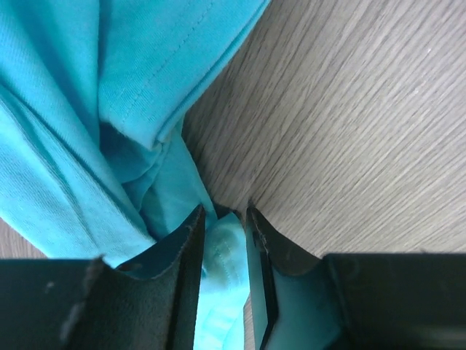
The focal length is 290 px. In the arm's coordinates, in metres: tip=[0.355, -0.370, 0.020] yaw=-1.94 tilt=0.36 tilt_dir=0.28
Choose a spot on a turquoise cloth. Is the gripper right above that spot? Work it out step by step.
Turquoise cloth: pixel (103, 78)
Spot straight below the gripper: (229, 206)
Error right in the picture ≈ -0.039 m
Error up in the picture ≈ 0.072 m
Picture right, in the arm's axes = (cos(yaw), sin(yaw)) = (cos(-1.94), sin(-1.94)) = (-0.361, -0.933)
Picture up, in the arm's axes = (-sin(yaw), cos(yaw)) = (0.933, -0.361)
Move = error right * picture right + error up * picture up = -0.039 * (-0.361, -0.933) + 0.072 * (0.933, -0.361) = (0.081, 0.010) m
New position = tip + move = (0.355, -0.370) + (0.081, 0.010) = (0.436, -0.360) m
Distance to move = sqrt(0.081^2 + 0.010^2) = 0.082 m
Lined up (within 0.02 m)? 0.082 >= 0.02, so no
